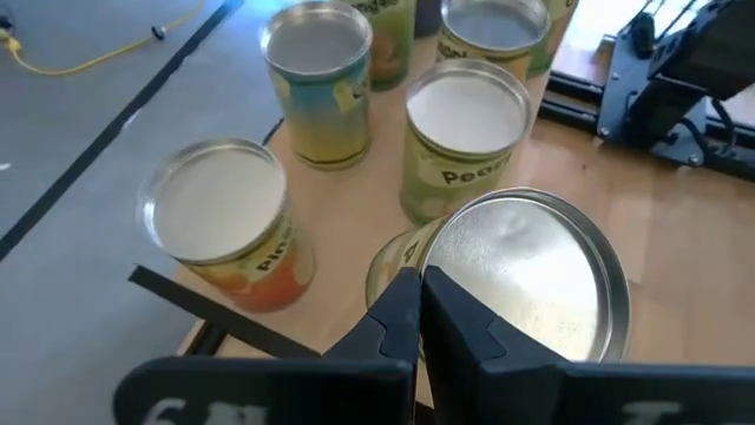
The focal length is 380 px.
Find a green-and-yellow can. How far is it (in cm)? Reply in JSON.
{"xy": [315, 40], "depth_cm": 23.7}
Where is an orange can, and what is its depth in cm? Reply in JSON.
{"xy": [216, 218], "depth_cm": 17.9}
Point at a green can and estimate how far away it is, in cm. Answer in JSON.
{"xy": [467, 99], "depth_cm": 21.1}
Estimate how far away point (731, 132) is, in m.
0.464
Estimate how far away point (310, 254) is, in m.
0.258
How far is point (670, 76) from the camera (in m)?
0.404
